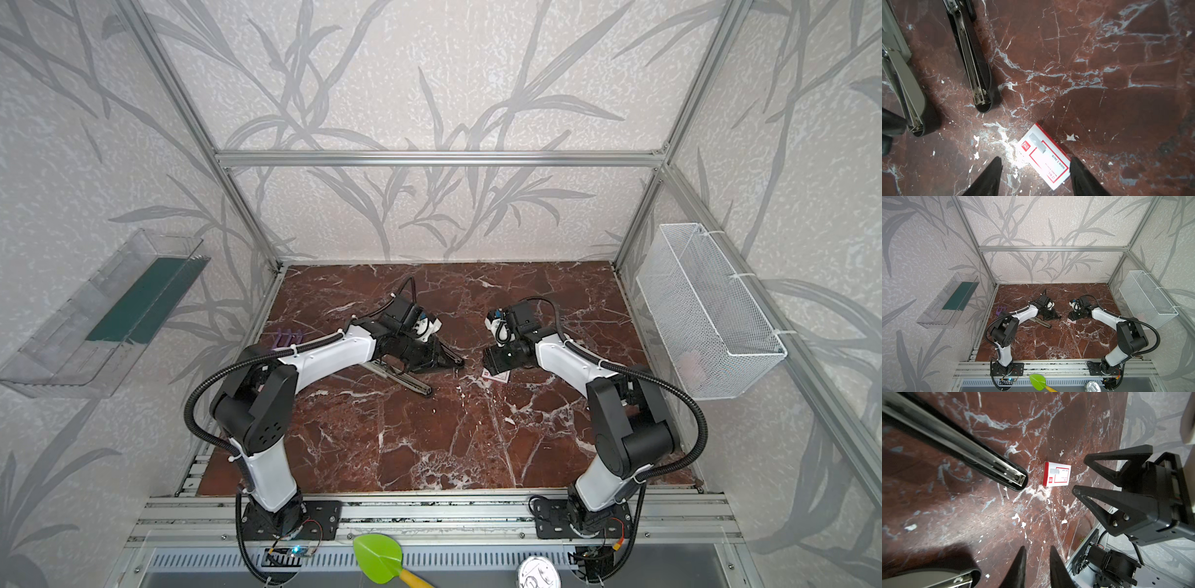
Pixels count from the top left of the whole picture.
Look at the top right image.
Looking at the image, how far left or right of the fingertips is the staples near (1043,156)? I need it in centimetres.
right by 1.3 cm

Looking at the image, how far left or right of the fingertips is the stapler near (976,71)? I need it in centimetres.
left by 7.2 cm

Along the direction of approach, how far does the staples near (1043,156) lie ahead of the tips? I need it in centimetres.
3.2 cm

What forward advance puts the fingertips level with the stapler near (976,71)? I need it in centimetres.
7.9 cm

